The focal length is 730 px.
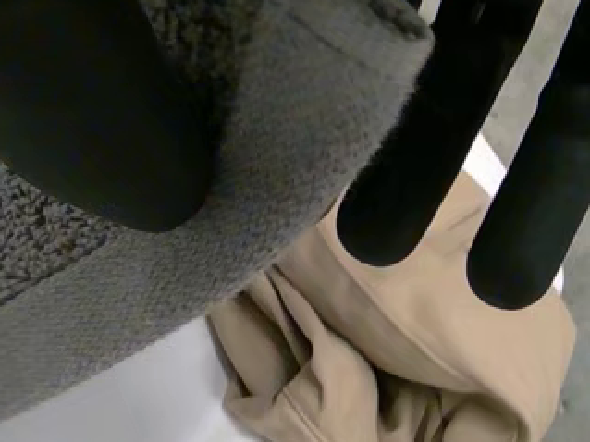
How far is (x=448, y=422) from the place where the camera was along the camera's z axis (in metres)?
0.288

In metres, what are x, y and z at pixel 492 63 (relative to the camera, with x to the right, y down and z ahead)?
(0.035, -0.027, 0.131)

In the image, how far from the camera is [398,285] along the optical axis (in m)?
0.275

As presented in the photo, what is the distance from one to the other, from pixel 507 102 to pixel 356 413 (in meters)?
0.458

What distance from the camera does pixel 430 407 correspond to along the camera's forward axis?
305 millimetres

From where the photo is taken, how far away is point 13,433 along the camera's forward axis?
22.8cm

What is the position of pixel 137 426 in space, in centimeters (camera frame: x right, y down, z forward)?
(-5.8, 7.5, 26.2)

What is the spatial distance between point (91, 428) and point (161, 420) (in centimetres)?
3.0

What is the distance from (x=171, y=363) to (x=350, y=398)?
0.237 ft

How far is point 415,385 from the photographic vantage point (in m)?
0.306

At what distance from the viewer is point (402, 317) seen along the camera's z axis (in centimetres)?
27.0

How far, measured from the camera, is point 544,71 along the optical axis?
25.35 inches

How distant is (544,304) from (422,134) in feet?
0.988

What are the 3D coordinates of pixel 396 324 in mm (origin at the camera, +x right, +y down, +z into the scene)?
(38, 39, 269)

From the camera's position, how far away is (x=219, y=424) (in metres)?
0.288

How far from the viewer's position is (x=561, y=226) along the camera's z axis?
11.9 cm
